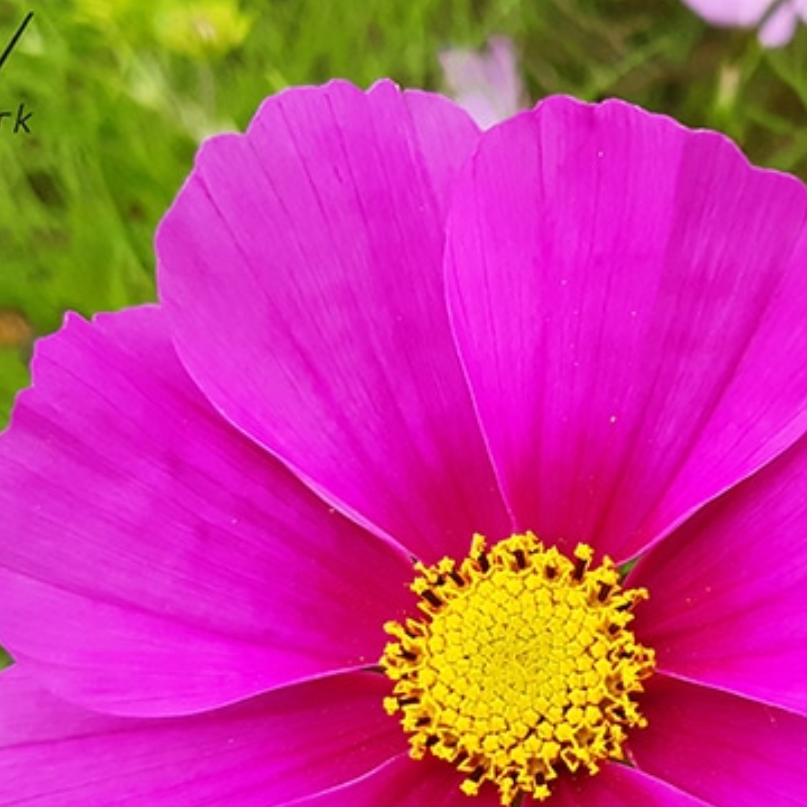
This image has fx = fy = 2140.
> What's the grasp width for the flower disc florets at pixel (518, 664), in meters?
roughly 0.018 m
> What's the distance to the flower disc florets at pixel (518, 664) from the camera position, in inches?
I'd say 5.4 in.
